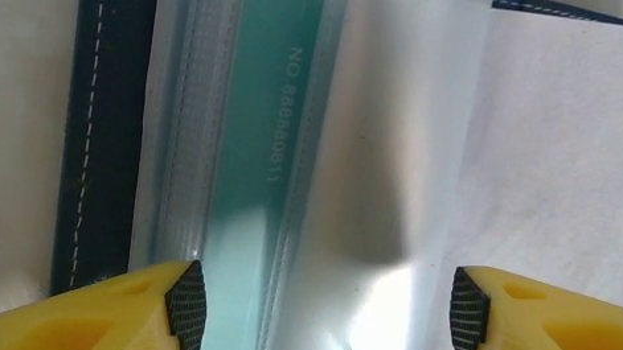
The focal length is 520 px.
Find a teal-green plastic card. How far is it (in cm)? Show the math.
Position in the image: (282, 12)
Opposite edges: (215, 185), (286, 199)
Size in the image = sqrt((286 - 215)^2 + (199 - 185)^2) = 72 px
Actual size: about 1.4 cm
Distance = focal length * actual size / size in the image = 520 * 1.4 / 72 = 10.1 cm
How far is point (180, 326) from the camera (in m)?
0.081
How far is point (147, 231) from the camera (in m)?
0.104
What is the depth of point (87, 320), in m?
0.070
